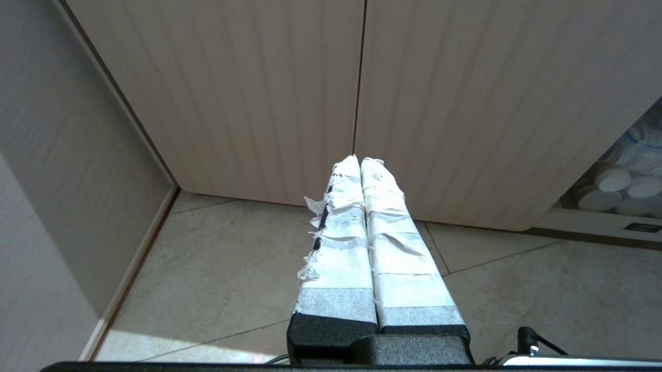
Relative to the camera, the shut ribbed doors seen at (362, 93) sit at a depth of 0.535 metres.
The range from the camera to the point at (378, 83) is 0.516 metres.
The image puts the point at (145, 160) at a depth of 0.761 metres.
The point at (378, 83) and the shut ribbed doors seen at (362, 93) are 0.032 metres apart.
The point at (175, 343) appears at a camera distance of 0.684 metres.
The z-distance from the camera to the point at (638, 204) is 0.740 metres.
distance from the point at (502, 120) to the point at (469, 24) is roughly 0.179 metres
